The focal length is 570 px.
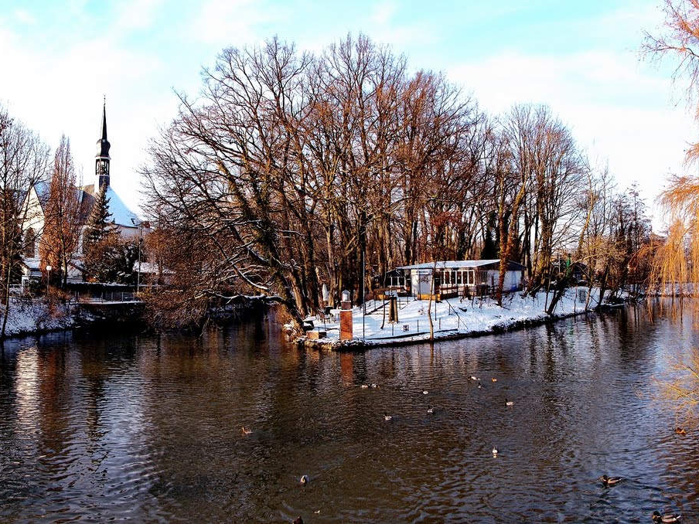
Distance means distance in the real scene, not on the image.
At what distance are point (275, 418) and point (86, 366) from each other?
1102 centimetres

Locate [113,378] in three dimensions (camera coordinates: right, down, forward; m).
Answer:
(-7.85, 3.87, 18.93)

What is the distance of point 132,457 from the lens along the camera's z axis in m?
11.0

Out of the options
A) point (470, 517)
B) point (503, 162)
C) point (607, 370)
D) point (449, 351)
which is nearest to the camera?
point (470, 517)

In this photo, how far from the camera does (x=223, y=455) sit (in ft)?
36.1

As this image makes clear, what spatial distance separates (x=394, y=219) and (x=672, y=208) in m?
23.8

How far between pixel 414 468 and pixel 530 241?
50.3m

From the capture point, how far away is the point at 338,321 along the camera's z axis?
1179 inches

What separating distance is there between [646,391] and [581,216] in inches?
1434

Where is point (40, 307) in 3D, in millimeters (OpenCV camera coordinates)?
(-18119, 2650, 33453)

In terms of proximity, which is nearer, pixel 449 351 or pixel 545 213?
pixel 449 351

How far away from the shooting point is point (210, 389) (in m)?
16.9

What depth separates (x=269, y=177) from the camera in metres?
29.5

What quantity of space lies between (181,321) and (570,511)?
2199 cm

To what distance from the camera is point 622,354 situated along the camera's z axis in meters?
21.8

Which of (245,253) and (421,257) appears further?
(421,257)

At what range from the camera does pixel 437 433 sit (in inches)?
478

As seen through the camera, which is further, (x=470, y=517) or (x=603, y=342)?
(x=603, y=342)

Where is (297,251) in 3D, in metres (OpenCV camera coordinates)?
(-3.08, -0.62, 33.50)

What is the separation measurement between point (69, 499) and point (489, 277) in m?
37.3

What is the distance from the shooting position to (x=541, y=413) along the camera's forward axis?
13.5 metres

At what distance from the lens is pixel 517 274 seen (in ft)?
153

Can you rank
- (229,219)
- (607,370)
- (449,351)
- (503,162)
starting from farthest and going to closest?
(503,162) → (229,219) → (449,351) → (607,370)
